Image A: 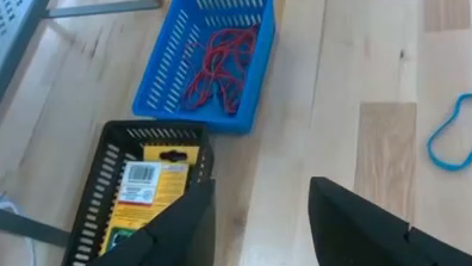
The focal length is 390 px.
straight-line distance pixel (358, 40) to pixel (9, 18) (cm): 32
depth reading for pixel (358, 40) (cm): 38
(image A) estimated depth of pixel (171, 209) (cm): 8
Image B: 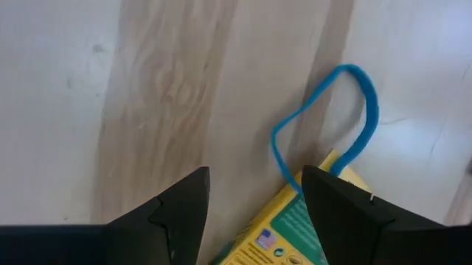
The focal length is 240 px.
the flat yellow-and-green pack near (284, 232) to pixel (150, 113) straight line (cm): 9
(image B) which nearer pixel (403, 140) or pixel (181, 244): pixel (181, 244)
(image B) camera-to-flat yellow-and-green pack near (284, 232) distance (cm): 12
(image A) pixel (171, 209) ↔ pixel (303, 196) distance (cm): 26
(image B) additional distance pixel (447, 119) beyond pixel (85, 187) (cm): 3
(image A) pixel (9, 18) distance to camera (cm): 32
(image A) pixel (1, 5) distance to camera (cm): 34
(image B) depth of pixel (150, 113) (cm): 11
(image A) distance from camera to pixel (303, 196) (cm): 33
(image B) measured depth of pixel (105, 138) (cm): 11
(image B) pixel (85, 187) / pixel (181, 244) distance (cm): 7
